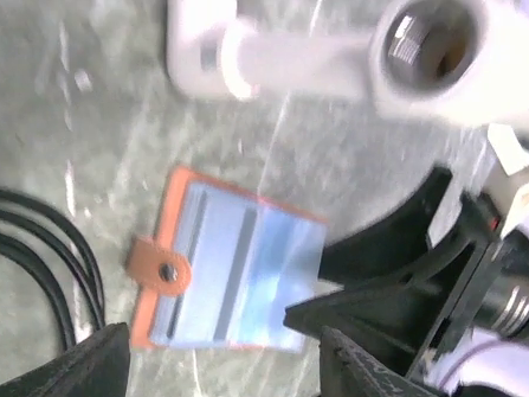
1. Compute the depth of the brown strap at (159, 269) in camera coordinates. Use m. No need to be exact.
0.25 metres
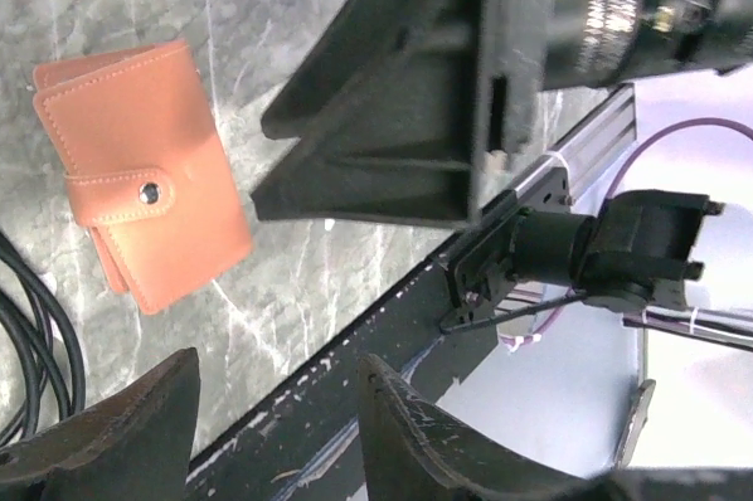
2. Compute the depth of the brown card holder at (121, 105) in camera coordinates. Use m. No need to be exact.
0.23 metres
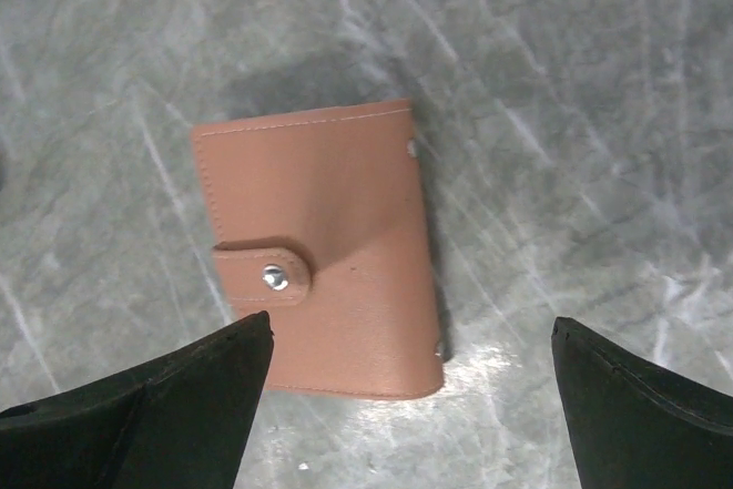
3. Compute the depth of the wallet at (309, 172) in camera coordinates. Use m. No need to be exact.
0.15 metres
